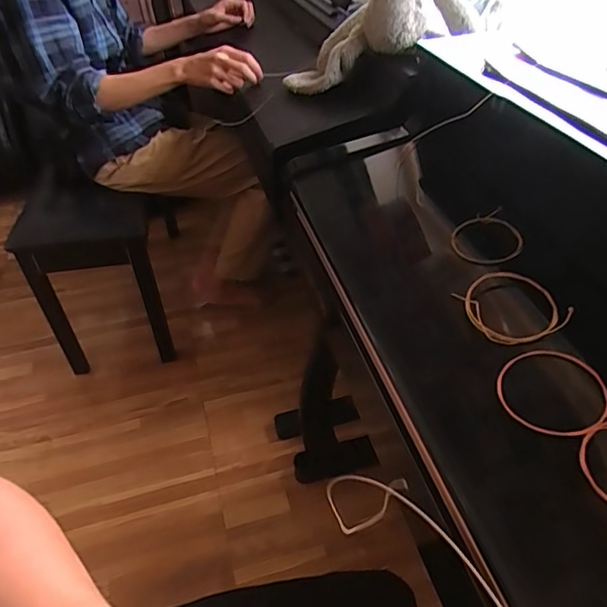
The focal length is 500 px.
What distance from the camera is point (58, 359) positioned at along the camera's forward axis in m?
1.530

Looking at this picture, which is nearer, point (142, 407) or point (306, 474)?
point (306, 474)

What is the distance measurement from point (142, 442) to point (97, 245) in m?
0.503

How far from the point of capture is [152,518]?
111.1 cm

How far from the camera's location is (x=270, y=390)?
1.378 m

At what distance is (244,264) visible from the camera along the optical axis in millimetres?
1534

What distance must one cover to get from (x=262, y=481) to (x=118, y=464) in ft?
1.190

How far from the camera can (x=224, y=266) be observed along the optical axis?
154.8 centimetres

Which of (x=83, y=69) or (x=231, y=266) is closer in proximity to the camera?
(x=83, y=69)

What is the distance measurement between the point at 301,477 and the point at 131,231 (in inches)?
27.65

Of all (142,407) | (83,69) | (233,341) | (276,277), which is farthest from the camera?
(276,277)

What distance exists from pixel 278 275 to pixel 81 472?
0.855 meters

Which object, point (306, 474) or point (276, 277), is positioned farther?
point (276, 277)

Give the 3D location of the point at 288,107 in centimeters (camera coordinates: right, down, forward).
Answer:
(-2.8, -37.6, 95.7)

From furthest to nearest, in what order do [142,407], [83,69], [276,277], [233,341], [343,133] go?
[276,277] → [233,341] → [142,407] → [83,69] → [343,133]

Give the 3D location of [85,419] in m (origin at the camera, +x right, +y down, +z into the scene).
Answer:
(-0.580, 0.309, 1.326)

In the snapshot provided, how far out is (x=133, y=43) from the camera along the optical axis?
4.901 feet

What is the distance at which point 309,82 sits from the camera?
91.3cm

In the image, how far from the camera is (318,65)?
89.7cm

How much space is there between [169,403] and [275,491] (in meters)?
0.398

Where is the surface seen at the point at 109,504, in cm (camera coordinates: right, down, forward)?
(-44.4, 45.9, 113.9)

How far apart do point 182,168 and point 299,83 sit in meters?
0.511

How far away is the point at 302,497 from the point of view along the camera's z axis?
1.146 metres
